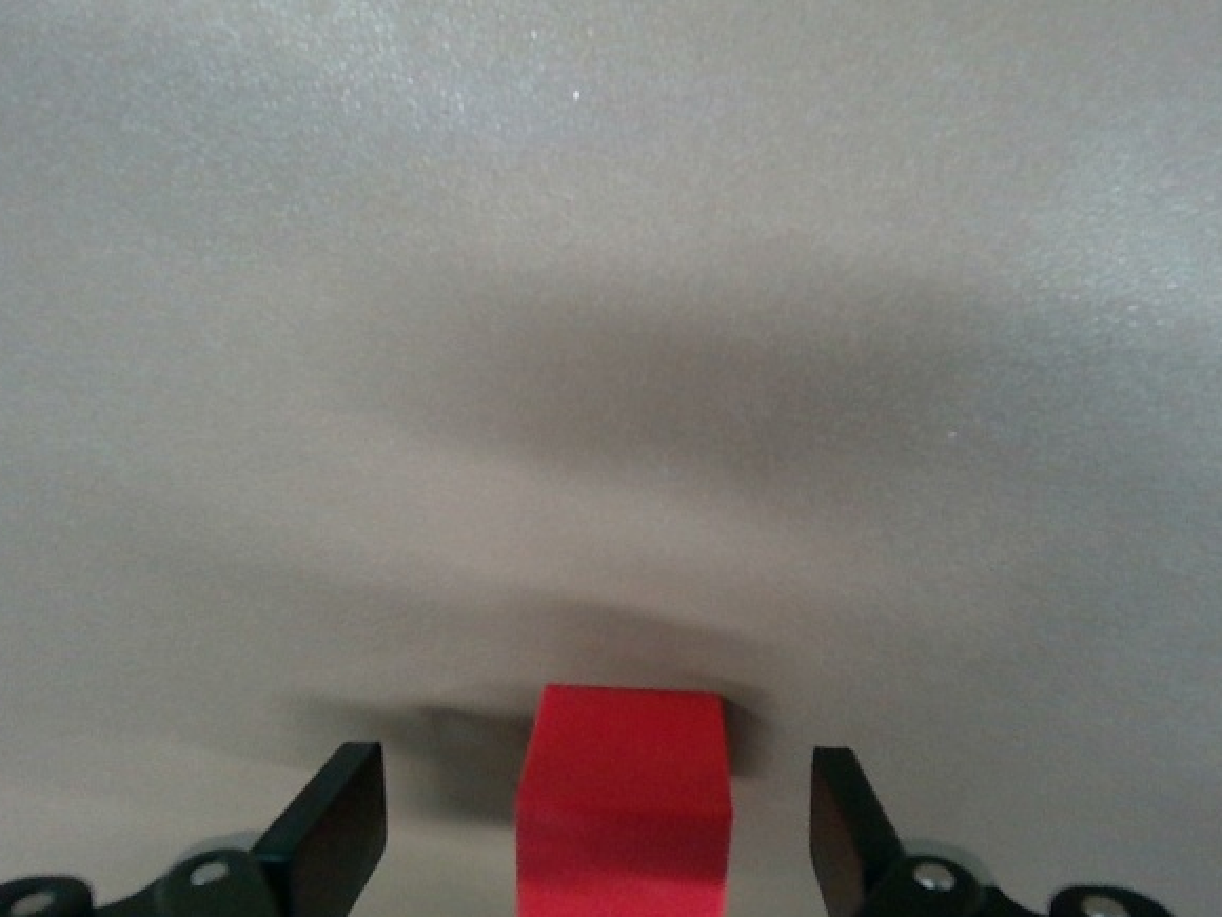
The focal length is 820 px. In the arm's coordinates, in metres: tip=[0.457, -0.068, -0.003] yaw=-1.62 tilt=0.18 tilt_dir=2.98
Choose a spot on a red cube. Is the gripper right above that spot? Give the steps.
Red cube: at (624, 852)
Spot straight below the gripper: (597, 806)
Gap right in the image ≈ 0.007 m
Gap up in the image ≈ 0.014 m (as if seen from straight overhead; perspective puts the point's pixel below the landing spot)
Image right, in the arm's axes = (cos(yaw), sin(yaw)) = (cos(-1.62), sin(-1.62)) = (-0.049, -0.999)
Image up, in the arm's axes = (-sin(yaw), cos(yaw)) = (0.999, -0.049)
Move = gap right × image right + gap up × image up = 0.007 × (-0.049, -0.999) + 0.014 × (0.999, -0.049) = (0.014, -0.008) m
Goal = tip + move = (0.457, -0.068) + (0.014, -0.008) = (0.471, -0.076) m
Length of the move = √(0.014² + (-0.008)²) = 0.016 m
Lined up (within 0.02 m)? 0.016 < 0.02, so yes
